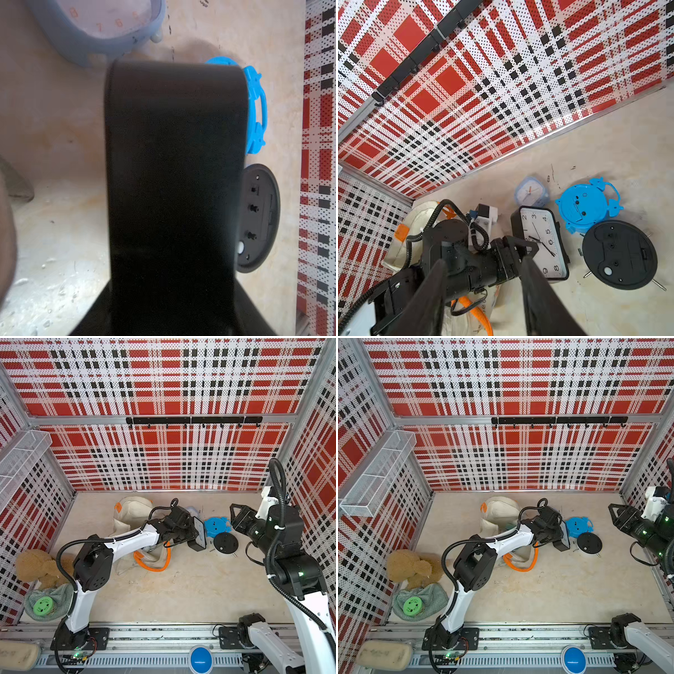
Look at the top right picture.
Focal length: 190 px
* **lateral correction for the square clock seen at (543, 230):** right
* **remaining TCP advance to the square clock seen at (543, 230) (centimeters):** 30.2
